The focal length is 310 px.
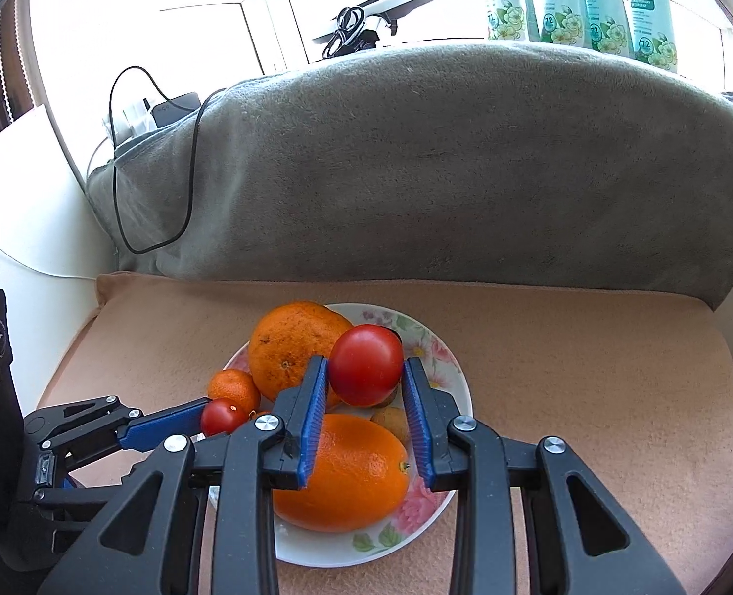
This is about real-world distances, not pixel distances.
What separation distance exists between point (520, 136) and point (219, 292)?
1.079ft

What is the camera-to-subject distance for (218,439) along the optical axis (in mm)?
74

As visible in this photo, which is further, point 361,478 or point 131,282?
point 131,282

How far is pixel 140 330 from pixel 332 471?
0.348 metres

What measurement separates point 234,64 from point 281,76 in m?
0.799

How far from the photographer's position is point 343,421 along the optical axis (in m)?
0.137

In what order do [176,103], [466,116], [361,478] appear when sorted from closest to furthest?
1. [361,478]
2. [466,116]
3. [176,103]

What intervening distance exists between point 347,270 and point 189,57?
792 millimetres

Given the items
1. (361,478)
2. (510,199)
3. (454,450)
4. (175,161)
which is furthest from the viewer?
(175,161)

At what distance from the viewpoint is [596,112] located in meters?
0.108

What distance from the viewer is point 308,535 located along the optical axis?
0.127 m

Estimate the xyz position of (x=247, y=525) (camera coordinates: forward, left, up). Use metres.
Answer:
(0.045, 0.024, -0.046)

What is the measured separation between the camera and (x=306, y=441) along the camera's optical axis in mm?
75

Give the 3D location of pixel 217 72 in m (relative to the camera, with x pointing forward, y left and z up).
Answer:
(0.610, 0.422, 0.637)

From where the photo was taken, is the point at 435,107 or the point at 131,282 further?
the point at 131,282

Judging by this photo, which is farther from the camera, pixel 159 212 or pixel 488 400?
pixel 159 212

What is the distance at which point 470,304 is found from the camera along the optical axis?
0.737 feet

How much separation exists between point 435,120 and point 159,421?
0.215 metres

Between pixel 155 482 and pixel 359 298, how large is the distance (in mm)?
213

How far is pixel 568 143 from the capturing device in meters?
0.128

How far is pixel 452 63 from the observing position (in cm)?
12.1

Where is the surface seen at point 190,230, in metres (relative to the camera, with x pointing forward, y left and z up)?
(0.274, 0.184, 0.069)

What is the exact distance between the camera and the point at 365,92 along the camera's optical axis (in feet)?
0.471
